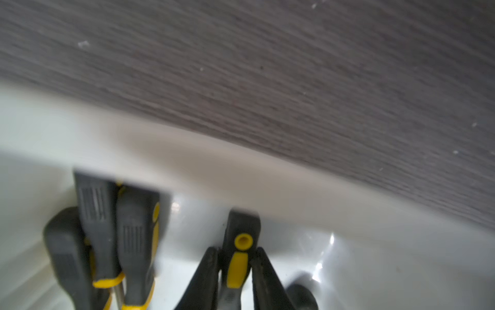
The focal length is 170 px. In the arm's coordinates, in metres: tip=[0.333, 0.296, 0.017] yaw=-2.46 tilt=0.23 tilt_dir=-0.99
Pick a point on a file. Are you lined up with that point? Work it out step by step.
File: at (242, 228)
Spot straight below the gripper: (239, 255)
Error right in the picture ≈ 0.001 m
Error up in the picture ≈ 0.024 m
Picture right, in the arm's axes = (cos(yaw), sin(yaw)) = (cos(-2.46), sin(-2.46)) = (-0.777, -0.630)
Picture up, in the arm's axes = (-sin(yaw), cos(yaw)) = (0.630, -0.777)
Move = error right × picture right + error up × picture up = 0.001 × (-0.777, -0.630) + 0.024 × (0.630, -0.777) = (0.014, -0.019) m
Goal = tip + move = (0.333, 0.296) + (0.014, -0.019) = (0.347, 0.277) m
Length of the move = √(0.014² + (-0.019)²) = 0.024 m
Lined up (within 0.02 m)? 0.024 ≥ 0.02, so no
